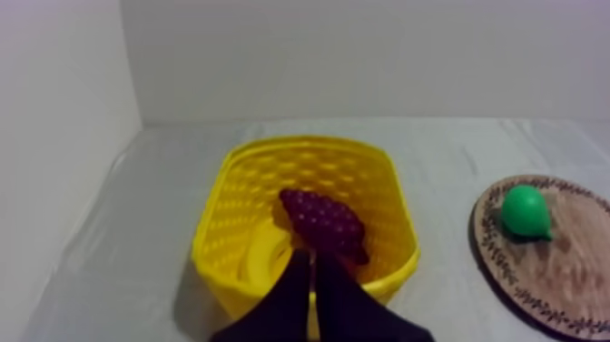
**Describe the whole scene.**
A yellow basket holding a bunch of purple grapes and a yellow banana-like item sits on a pale surface. To the right is a round brown board with a dark patterned rim and a green object on it. Dark gripper fingers reach in from the bottom, and plain pale walls stand behind.

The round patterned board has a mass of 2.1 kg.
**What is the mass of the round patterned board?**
The round patterned board has a mass of 2.1 kg.

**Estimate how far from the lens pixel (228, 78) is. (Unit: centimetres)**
67

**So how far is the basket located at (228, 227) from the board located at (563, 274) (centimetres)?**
41

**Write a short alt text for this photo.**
A dark gripper reaches toward a basket of toy-like fruit, with a round patterned board off to one side.

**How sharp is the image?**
Soft and slightly blurry.

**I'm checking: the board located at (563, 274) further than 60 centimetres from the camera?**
no

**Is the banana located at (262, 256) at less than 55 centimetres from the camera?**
yes

